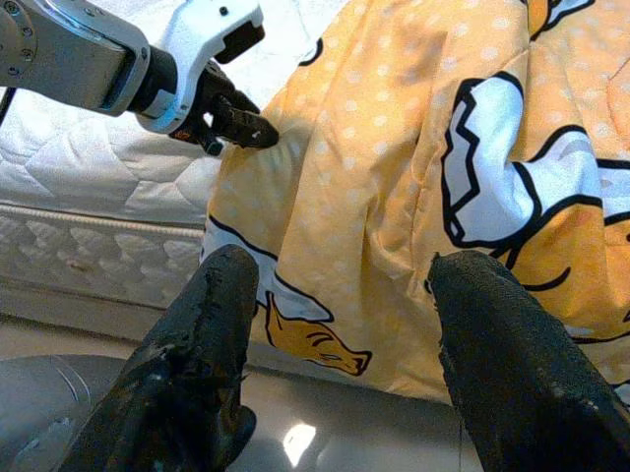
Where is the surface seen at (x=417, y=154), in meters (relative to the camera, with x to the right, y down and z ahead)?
(0.079, -0.060, 0.304)

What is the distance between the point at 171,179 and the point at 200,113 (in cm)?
14.2

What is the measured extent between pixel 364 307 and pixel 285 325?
4.04 inches

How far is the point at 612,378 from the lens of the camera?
34.3cm

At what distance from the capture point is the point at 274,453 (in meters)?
0.746

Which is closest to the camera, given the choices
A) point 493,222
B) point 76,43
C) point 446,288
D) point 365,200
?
point 446,288

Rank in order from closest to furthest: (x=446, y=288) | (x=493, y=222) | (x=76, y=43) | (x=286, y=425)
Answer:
(x=446, y=288) → (x=76, y=43) → (x=493, y=222) → (x=286, y=425)

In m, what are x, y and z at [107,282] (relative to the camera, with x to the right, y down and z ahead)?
(-0.325, 0.077, 0.630)

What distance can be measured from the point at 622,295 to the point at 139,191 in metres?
0.433

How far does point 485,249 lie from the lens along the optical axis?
0.271m

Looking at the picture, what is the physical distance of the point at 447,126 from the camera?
0.277 metres

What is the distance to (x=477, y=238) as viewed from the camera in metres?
0.272

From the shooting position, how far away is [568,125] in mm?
273

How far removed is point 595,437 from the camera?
53 mm

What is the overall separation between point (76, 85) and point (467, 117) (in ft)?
0.785

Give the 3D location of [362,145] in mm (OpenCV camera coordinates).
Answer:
(39, -70, 316)

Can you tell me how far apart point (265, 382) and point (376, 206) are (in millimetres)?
603

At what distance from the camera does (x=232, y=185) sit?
374 mm

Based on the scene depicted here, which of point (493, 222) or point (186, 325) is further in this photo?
point (493, 222)

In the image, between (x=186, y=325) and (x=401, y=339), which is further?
(x=401, y=339)

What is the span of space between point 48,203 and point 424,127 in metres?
0.455

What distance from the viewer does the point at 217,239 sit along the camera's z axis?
40.8 centimetres

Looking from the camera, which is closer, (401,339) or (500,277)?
(500,277)
